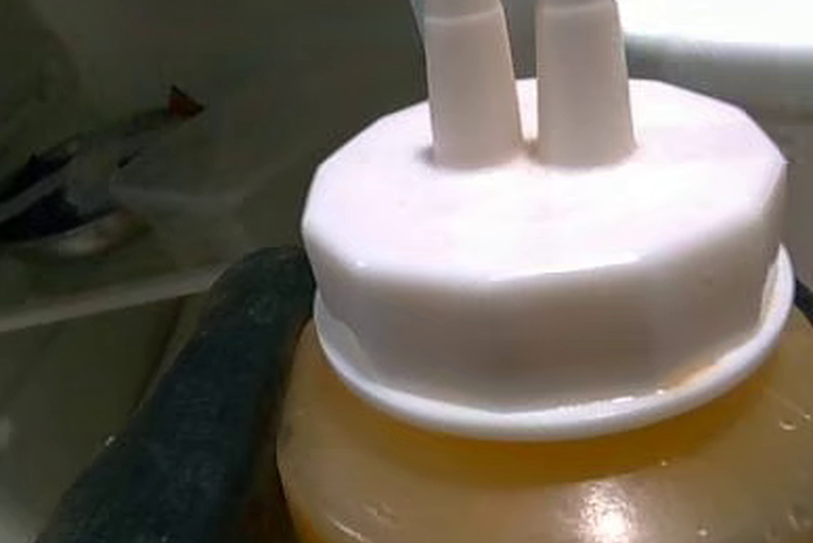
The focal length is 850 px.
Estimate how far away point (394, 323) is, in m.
0.06
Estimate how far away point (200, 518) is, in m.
0.05
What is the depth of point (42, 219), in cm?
49.5
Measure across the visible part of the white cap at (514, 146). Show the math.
Actual size ≈ 3.6 cm
Edges: (319, 172), (747, 115)
Size in the image = √((747 − 319)² + (172 − 115)²) = 432 px
